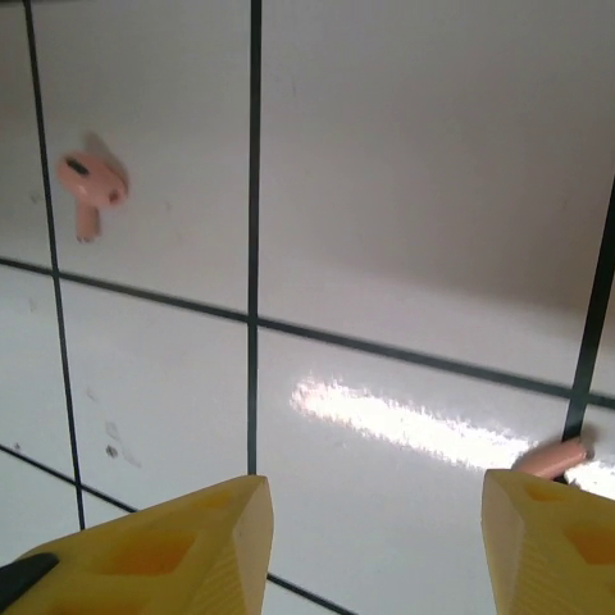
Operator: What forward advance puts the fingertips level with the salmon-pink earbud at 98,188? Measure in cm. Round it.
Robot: 10 centimeters
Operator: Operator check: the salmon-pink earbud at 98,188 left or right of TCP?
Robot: left
